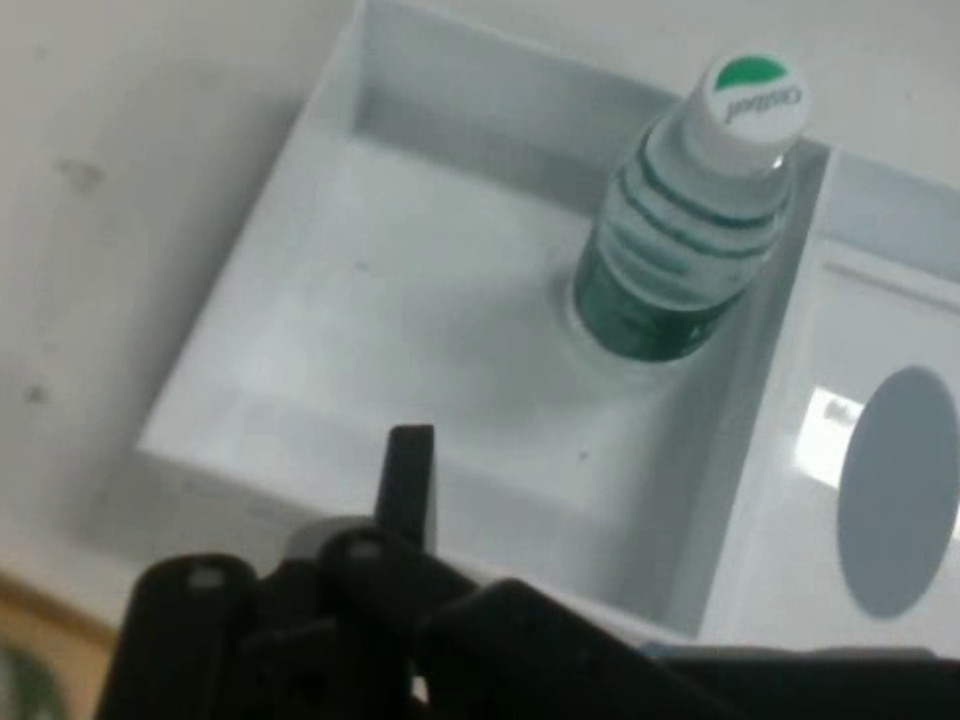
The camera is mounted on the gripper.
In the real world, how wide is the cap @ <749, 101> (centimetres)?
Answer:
3.3 cm
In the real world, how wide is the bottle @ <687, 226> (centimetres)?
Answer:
5.7 cm
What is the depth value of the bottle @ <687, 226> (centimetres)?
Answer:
37.3 cm
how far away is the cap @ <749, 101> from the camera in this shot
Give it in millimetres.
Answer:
333 mm
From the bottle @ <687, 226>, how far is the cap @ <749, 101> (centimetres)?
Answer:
5.3 cm
